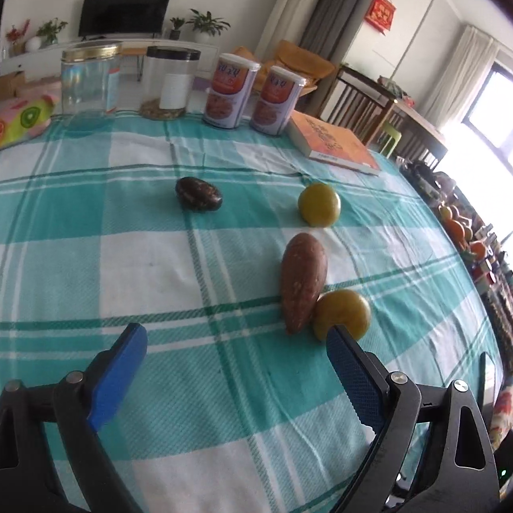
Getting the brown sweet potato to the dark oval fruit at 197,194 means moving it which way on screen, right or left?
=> left
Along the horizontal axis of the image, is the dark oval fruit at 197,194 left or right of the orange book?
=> left
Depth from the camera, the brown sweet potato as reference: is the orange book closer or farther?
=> farther
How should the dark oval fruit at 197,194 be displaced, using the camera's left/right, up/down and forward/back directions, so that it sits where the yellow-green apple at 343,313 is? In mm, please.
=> right: 115, down: 99, back: 47
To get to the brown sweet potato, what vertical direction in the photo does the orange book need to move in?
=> down
